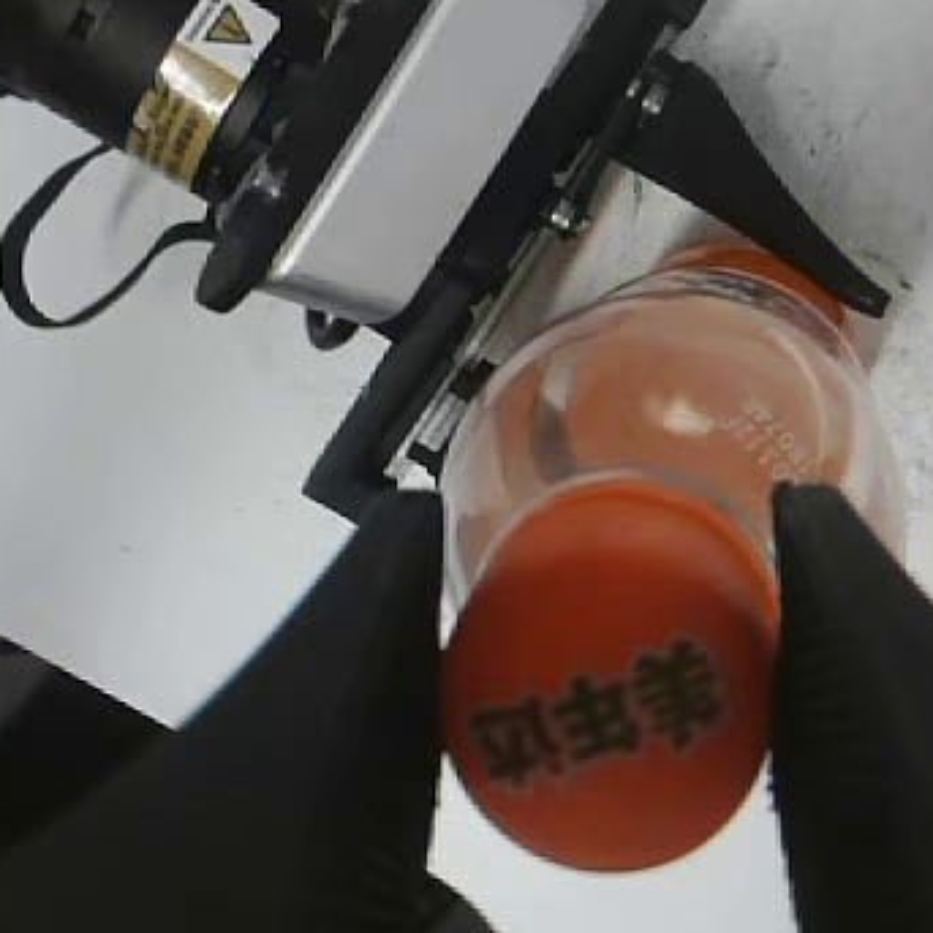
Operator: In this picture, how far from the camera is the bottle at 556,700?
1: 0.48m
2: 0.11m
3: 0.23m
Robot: 2
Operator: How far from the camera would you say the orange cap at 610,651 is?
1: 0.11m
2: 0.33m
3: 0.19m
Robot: 1
